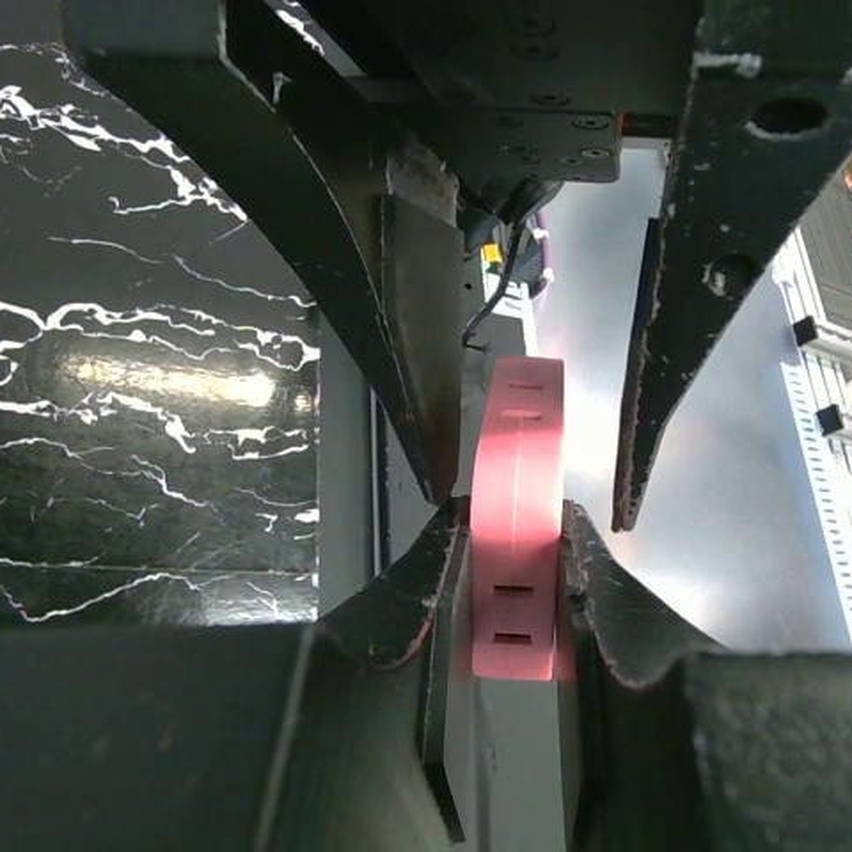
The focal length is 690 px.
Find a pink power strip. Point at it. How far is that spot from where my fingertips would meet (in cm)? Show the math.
Where the fingertips would meet: at (517, 522), depth ≈ 14.9 cm
Pink power strip: at (517, 478), depth ≈ 12.5 cm
Ahead = object depth - fingertip depth = 12.5 - 14.9 = -2.4 cm
Right of the fingertips ≈ 0.0 cm
Down from the fingertips ≈ -1.1 cm
Straight-line distance = √(ahead² + right² + down²) = √((-2.4)² + 0.0² + (-1.1)²) = 2.6 cm
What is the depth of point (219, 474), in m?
0.38
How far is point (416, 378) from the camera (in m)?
0.14
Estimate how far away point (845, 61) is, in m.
0.06
